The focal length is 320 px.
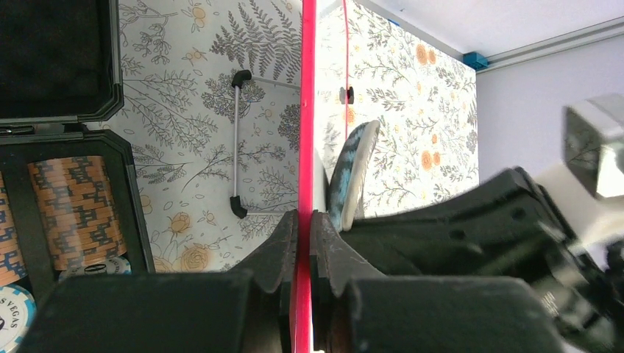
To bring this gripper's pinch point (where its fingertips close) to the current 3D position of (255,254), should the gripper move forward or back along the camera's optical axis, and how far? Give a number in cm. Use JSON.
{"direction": "back", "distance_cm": 5.9}

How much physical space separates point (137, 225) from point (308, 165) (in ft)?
0.530

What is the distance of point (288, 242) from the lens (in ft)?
0.325

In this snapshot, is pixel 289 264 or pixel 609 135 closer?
pixel 289 264

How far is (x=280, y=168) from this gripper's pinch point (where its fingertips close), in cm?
23.4

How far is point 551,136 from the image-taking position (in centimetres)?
70.4

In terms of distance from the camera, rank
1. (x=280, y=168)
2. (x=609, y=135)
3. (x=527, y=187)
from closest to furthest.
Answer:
(x=609, y=135) → (x=527, y=187) → (x=280, y=168)

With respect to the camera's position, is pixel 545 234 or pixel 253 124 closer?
pixel 545 234

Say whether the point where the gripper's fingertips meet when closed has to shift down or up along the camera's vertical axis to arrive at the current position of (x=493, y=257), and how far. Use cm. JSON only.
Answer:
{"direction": "down", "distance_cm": 2.5}

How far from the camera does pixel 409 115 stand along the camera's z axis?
1.858 feet

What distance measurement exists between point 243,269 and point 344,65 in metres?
0.427

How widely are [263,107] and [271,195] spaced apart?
0.103 metres

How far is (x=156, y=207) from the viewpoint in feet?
0.935

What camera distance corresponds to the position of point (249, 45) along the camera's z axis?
1.162 ft

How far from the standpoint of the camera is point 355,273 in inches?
2.98

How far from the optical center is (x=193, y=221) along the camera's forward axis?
1.006ft

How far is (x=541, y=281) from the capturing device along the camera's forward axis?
16.7 cm

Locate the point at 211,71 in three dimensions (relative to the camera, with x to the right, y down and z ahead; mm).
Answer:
(-105, -111, 324)

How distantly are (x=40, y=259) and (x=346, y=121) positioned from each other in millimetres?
366

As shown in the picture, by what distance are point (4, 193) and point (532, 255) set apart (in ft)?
0.971

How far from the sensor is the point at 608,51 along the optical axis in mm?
633

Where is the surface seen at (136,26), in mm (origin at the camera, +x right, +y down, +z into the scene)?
(-157, -136, 278)

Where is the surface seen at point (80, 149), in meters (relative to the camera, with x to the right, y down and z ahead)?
(-0.152, -0.020, 0.205)

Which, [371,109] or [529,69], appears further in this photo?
[529,69]

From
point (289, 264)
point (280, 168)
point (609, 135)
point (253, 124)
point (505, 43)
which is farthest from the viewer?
point (505, 43)

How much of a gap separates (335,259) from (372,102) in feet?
1.458

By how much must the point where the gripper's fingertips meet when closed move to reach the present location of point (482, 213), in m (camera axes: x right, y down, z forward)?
(0.101, 0.001, 0.036)
